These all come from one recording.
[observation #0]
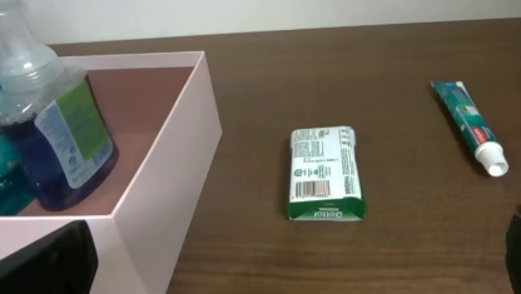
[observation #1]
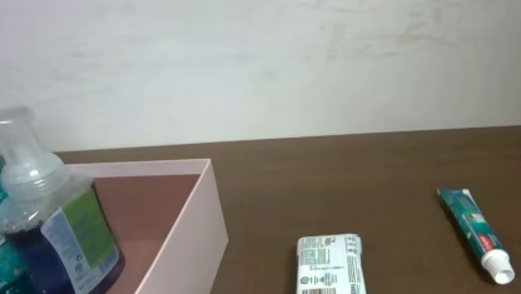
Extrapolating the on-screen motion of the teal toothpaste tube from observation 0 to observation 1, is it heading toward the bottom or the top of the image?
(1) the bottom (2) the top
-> 1
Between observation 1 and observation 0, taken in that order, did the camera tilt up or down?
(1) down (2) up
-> 1
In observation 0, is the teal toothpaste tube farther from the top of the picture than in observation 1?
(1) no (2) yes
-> 1
